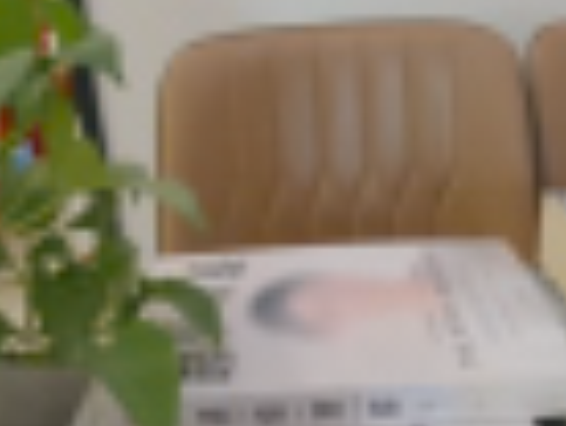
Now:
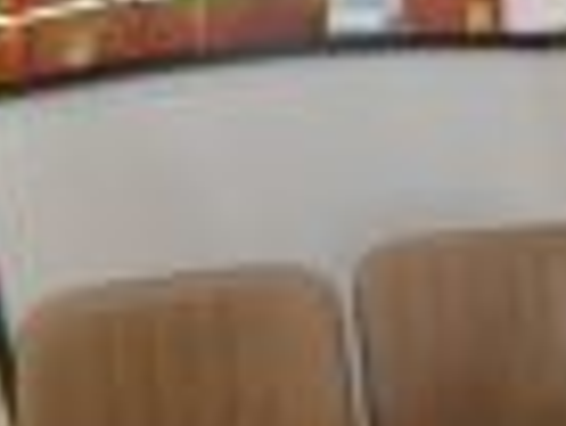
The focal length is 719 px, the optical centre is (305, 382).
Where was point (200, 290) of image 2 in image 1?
[379, 35]
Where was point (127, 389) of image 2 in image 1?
[290, 136]
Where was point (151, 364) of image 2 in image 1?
[320, 110]
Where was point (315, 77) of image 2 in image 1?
out of view
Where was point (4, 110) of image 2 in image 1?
out of view
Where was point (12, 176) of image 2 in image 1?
out of view
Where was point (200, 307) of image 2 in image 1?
[379, 52]
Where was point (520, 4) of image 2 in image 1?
out of view
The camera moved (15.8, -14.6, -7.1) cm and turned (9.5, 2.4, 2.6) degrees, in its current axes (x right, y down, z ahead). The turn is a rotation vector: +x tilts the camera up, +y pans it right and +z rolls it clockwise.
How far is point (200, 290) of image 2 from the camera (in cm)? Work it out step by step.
Match in image 1: (379, 35)
Lens distortion: too large to triangulate
Depth by eye ≈ 83.6 cm
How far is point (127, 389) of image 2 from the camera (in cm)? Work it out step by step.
Match in image 1: (290, 136)
Lens distortion: too large to triangulate
Depth by eye ≈ 85.2 cm
